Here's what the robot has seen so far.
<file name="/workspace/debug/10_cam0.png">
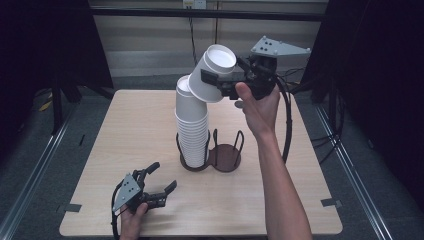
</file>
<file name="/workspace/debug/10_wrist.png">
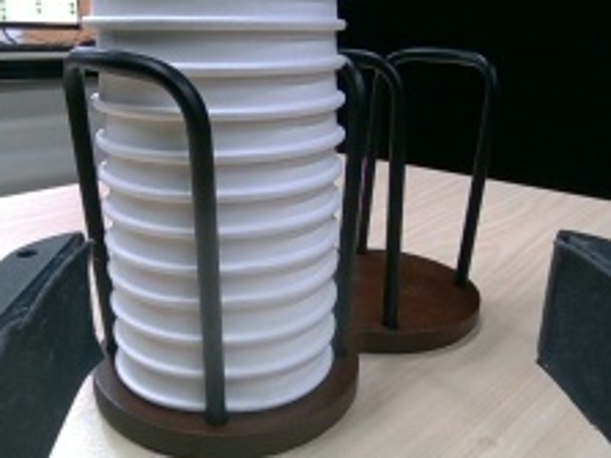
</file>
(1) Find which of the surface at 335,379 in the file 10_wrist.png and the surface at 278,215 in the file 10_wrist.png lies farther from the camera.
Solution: surface at 335,379 in the file 10_wrist.png
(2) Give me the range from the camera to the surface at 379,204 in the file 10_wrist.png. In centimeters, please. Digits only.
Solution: 50.6
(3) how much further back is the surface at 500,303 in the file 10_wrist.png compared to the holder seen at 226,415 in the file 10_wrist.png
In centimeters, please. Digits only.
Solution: 13.0
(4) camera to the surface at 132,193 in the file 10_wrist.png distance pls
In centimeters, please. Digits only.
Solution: 18.2
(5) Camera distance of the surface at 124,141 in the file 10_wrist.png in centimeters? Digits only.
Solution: 18.2
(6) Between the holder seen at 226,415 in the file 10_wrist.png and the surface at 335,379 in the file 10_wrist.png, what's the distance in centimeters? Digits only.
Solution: 4.9
